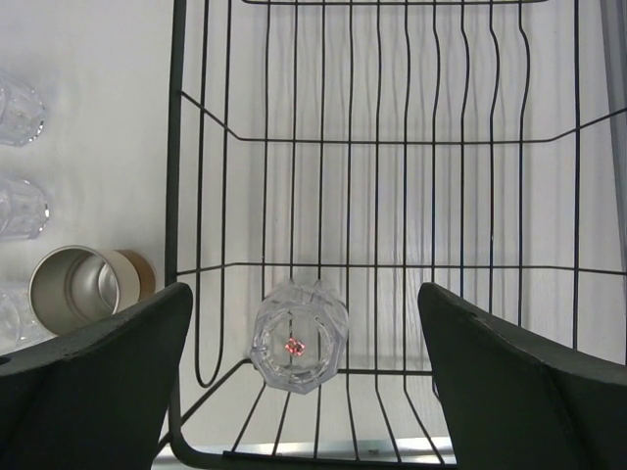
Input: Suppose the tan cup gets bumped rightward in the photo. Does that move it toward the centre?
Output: Yes.
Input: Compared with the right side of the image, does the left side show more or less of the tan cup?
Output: More.
